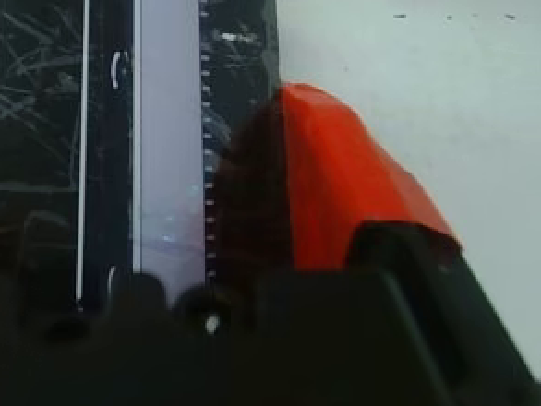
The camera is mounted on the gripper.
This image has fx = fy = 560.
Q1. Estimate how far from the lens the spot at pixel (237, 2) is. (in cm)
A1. about 12.1 centimeters

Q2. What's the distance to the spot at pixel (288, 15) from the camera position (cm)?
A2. about 18.6 centimeters

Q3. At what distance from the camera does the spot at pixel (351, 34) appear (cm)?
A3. about 19.2 centimeters

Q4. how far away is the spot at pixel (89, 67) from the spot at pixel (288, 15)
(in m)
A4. about 0.098 meters

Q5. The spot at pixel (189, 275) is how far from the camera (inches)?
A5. about 4.2 inches

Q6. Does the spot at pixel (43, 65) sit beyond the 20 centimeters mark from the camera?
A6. no

